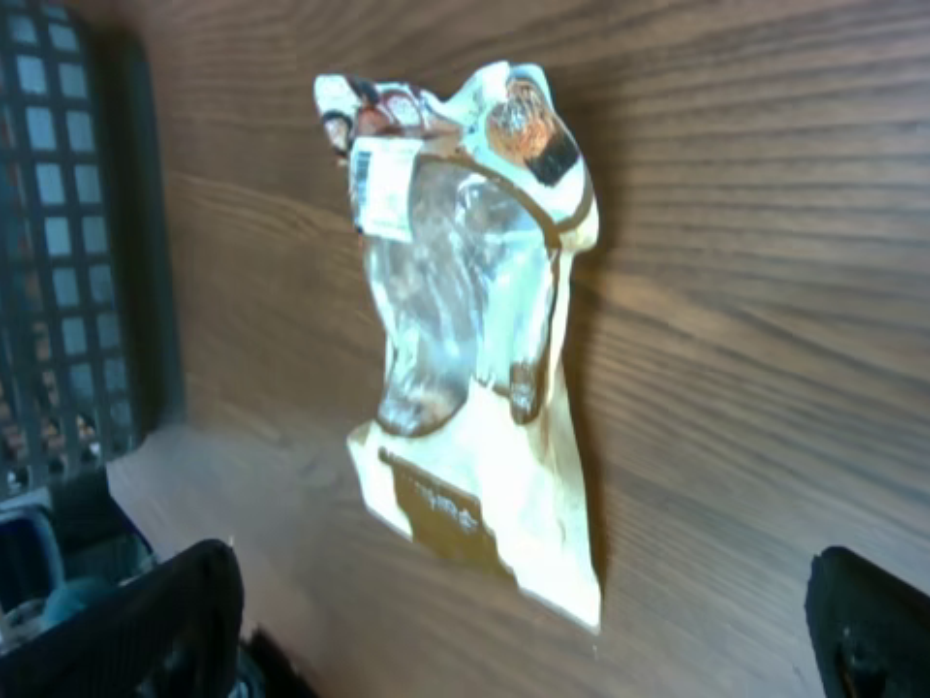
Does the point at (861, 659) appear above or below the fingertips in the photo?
Below.
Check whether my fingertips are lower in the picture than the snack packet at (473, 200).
Yep.
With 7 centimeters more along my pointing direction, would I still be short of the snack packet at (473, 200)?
Yep.
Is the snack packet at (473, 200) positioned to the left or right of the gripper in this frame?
left
